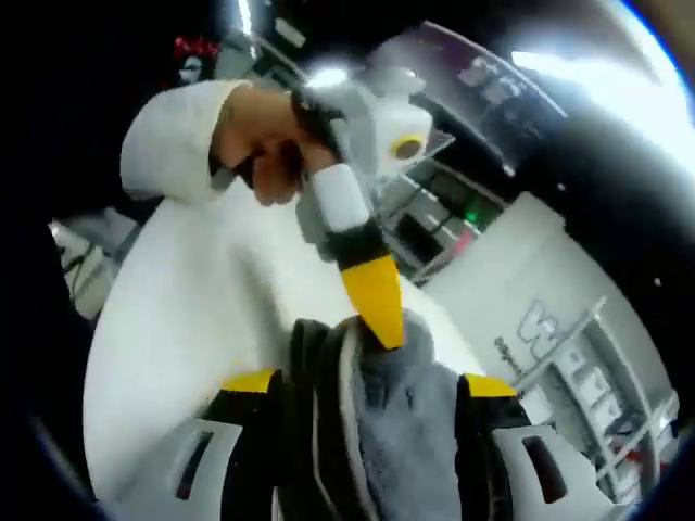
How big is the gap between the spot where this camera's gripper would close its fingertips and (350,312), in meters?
0.150

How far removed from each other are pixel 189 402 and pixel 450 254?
2831 millimetres

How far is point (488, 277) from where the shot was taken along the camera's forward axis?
238.3 cm

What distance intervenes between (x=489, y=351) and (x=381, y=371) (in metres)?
2.706

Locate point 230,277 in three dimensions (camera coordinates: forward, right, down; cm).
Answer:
(14.9, -9.6, 0.5)

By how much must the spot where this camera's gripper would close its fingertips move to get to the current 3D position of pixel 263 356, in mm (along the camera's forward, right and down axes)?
(-3, -71, -2)

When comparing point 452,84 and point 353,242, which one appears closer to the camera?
point 353,242

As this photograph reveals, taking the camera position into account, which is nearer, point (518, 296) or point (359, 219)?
point (359, 219)

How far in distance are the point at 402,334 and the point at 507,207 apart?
311.4 cm

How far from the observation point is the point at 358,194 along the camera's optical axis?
4.14 inches

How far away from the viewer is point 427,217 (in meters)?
3.942

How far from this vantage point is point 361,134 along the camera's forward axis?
5.01 inches

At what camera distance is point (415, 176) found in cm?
436.7

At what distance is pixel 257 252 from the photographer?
204mm

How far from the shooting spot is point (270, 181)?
151 millimetres

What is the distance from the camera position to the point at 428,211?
396.5 cm

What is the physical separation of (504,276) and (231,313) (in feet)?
9.007

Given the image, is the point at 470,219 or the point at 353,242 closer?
the point at 353,242

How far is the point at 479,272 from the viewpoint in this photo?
96.64 inches

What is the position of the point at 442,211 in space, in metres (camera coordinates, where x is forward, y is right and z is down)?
(3.798, 1.416, -1.032)

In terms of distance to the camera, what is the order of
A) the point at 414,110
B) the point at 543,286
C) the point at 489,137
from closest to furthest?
the point at 414,110, the point at 489,137, the point at 543,286

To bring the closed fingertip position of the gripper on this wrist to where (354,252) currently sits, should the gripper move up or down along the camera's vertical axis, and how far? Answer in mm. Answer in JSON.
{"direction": "up", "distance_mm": 64}

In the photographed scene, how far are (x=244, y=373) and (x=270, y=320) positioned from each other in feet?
0.177

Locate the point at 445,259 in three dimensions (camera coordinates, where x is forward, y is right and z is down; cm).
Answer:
(268.6, 102.1, -12.1)

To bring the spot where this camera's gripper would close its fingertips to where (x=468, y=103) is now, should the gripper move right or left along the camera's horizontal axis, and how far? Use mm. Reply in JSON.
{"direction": "right", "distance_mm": 278}

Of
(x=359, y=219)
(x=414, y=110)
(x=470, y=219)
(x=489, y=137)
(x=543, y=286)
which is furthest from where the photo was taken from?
(x=470, y=219)

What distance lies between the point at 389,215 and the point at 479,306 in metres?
2.688
